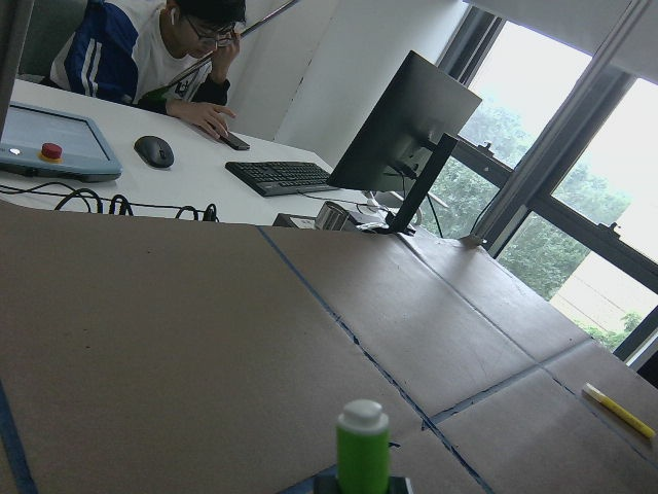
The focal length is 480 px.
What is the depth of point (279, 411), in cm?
45.8
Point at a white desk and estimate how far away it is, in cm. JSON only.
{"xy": [123, 180], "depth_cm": 89.4}
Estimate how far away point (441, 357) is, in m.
0.707
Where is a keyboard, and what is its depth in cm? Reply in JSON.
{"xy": [278, 177], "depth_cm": 128.3}
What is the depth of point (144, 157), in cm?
101.7
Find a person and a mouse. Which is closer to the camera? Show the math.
Person: at (154, 62), depth ≈ 128.5 cm
Mouse: at (154, 152), depth ≈ 102.0 cm
Compare the depths: 102.0 < 128.5
Answer: mouse
